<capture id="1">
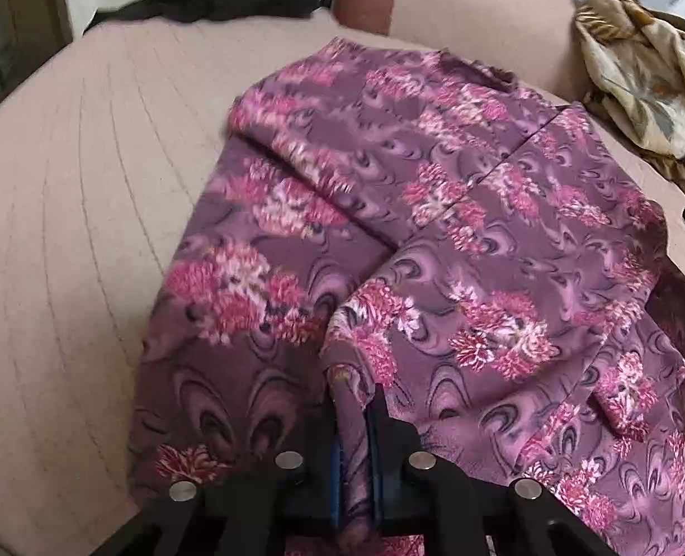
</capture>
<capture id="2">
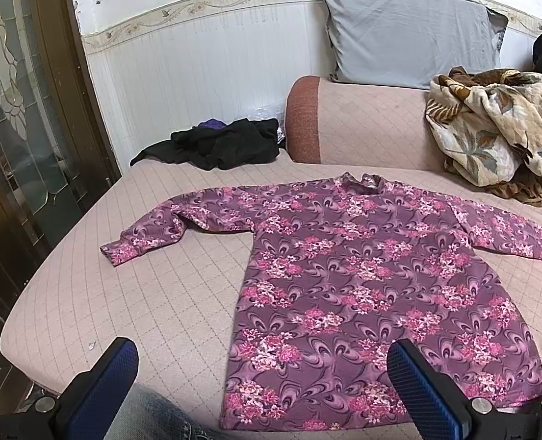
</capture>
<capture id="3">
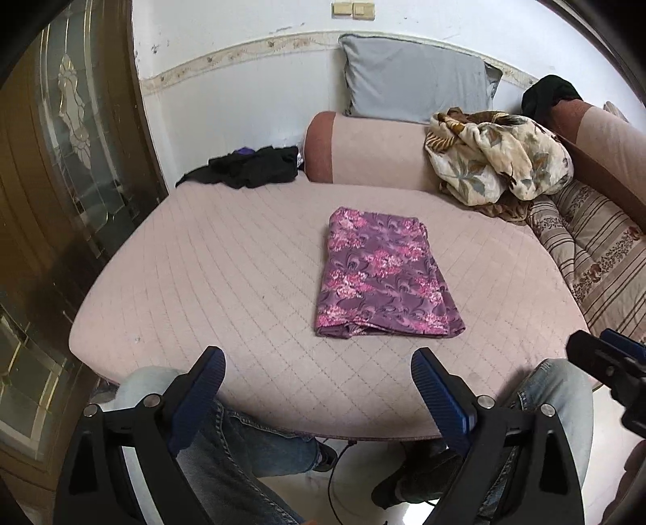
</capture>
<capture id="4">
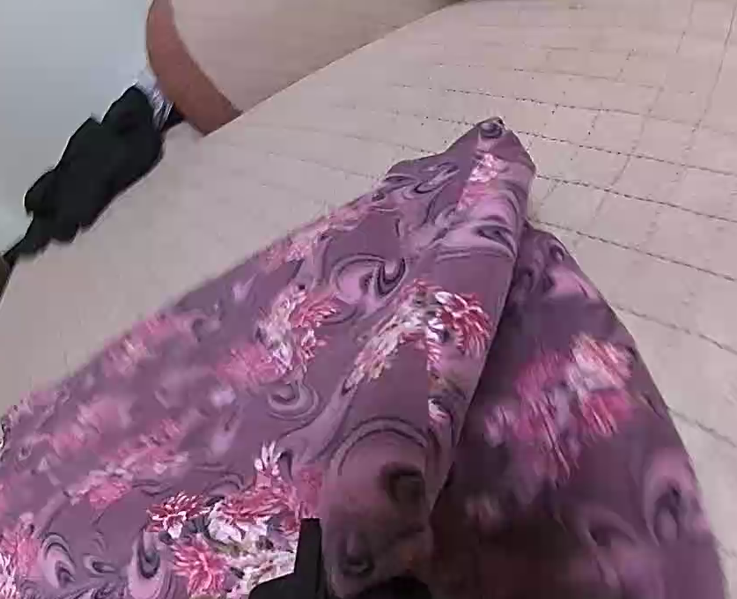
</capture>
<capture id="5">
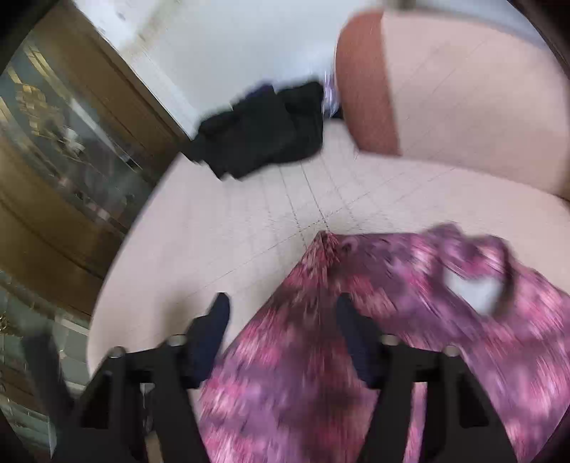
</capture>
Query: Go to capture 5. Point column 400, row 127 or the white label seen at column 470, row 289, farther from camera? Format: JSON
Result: {"answer": "point column 400, row 127"}
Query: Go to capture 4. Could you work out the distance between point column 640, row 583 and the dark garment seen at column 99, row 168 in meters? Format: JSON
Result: {"answer_m": 0.76}
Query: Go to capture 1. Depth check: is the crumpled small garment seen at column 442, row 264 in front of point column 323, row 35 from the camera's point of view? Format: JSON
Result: {"answer": true}
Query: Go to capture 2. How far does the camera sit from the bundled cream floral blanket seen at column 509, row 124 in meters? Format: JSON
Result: {"answer_m": 0.53}
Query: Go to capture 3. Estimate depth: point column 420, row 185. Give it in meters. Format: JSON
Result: {"answer_m": 0.75}
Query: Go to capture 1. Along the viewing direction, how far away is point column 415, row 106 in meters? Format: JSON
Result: {"answer_m": 0.26}
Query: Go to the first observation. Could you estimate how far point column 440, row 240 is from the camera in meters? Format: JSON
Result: {"answer_m": 0.18}
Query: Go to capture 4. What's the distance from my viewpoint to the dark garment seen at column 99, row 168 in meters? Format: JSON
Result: {"answer_m": 0.68}
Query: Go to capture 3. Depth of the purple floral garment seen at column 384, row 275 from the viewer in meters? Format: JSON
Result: {"answer_m": 0.41}
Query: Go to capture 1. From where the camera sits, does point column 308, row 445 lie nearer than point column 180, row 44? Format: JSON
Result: {"answer": true}
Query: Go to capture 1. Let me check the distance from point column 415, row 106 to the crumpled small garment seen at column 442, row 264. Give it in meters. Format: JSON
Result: {"answer_m": 0.17}
